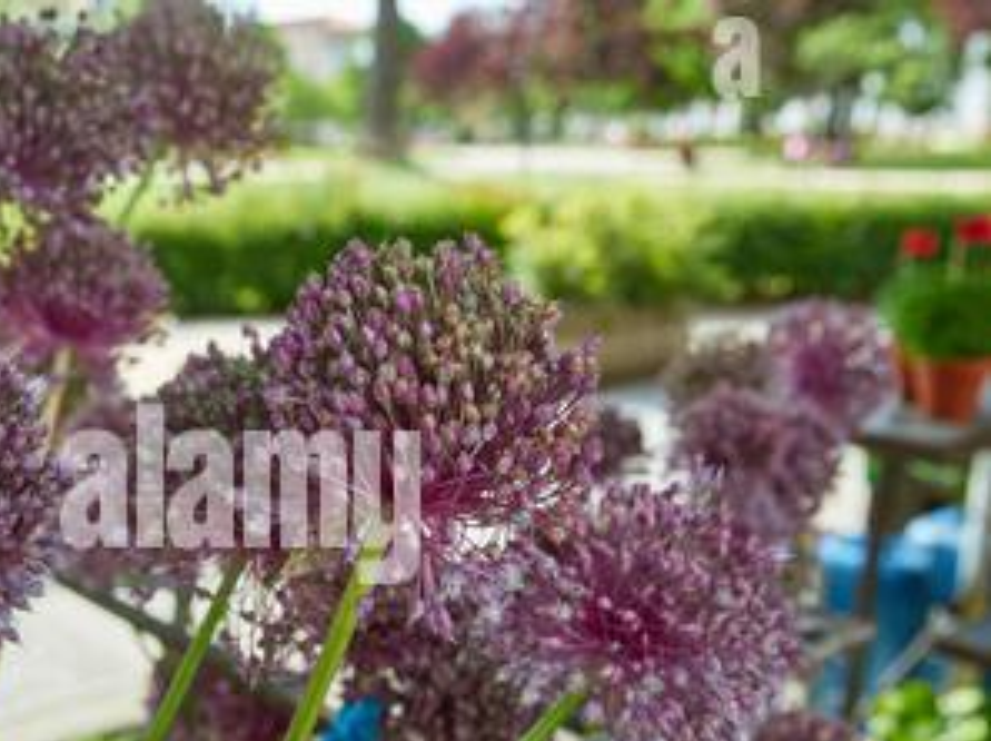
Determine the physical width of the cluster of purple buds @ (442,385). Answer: 8.8 cm
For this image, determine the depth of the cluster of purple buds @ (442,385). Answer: 53.7 cm
